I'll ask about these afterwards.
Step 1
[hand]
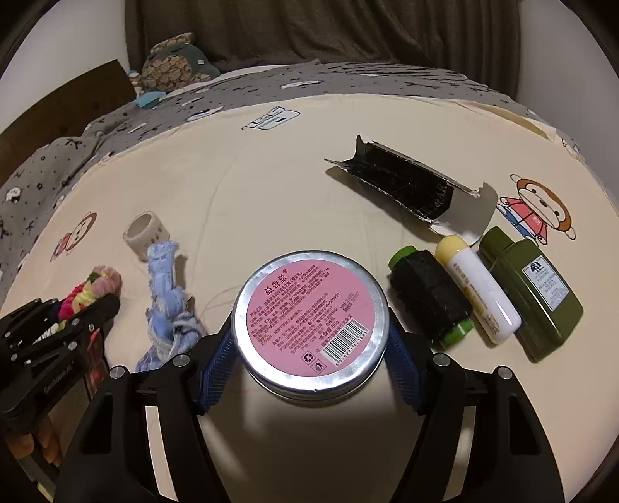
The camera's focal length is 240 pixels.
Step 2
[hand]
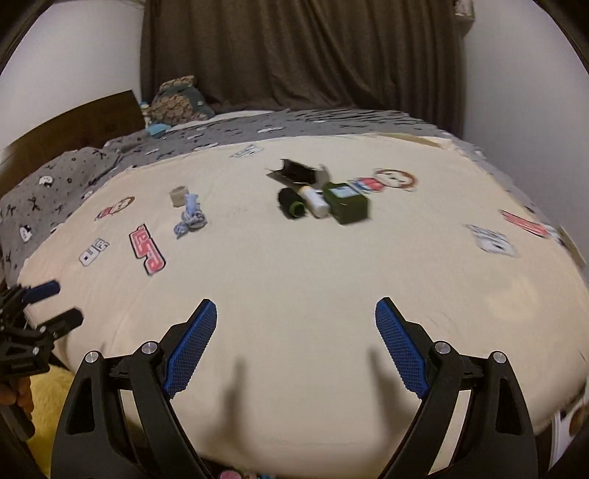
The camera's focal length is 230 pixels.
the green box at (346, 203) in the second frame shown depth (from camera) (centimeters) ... 25.0
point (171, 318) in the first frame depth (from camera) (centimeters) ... 10.5
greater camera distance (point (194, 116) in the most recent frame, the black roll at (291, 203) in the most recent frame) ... point (194, 116) in the most recent frame
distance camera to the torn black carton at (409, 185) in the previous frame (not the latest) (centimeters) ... 14.9
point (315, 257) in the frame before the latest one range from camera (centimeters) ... 10.6
